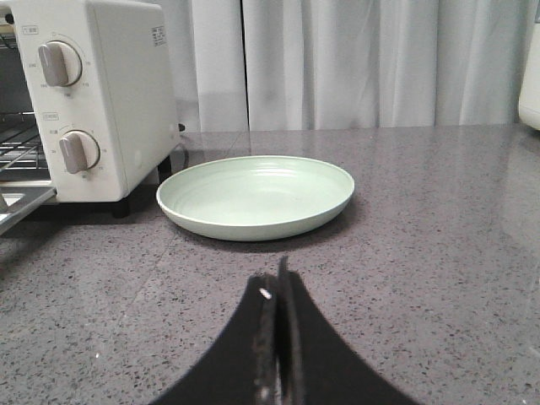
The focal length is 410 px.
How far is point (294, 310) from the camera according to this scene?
0.297 feet

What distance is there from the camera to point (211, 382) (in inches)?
2.62

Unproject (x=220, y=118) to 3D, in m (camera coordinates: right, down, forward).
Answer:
(-0.086, -0.137, 0.769)

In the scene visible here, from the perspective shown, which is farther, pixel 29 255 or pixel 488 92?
pixel 488 92

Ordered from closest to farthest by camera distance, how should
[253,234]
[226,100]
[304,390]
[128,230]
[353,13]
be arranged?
[304,390] < [253,234] < [128,230] < [353,13] < [226,100]

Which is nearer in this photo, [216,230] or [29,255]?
[216,230]

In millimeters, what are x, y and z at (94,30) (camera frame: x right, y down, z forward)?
(-141, -132, 342)

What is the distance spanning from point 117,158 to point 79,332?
0.169 meters

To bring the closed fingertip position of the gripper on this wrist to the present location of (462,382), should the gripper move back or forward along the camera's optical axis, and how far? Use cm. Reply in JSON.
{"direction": "forward", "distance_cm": 9.6}

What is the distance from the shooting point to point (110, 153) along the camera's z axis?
1.229ft

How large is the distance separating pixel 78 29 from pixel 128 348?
0.818 feet

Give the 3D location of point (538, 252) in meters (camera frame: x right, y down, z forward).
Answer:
(0.211, 0.047, 0.327)

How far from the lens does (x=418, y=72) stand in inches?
27.93

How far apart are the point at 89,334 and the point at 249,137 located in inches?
20.17

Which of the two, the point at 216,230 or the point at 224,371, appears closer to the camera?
the point at 224,371

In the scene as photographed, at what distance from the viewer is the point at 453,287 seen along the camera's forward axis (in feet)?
0.947

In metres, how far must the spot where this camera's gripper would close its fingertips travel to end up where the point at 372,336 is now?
0.152

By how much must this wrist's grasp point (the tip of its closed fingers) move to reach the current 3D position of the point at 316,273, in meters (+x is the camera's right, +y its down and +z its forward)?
(0.034, 0.029, 0.194)

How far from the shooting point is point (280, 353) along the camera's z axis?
0.100 meters

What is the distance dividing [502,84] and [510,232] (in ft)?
1.497

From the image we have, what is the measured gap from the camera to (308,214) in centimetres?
39.9

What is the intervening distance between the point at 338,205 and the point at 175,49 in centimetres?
51.0

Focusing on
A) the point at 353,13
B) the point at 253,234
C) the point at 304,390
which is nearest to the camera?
the point at 304,390

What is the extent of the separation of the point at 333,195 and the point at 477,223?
0.133 m

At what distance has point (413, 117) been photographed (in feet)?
2.422

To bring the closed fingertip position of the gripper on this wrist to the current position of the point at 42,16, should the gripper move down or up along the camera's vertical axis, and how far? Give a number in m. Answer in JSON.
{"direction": "up", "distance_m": 0.171}

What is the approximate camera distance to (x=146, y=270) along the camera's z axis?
1.075 feet
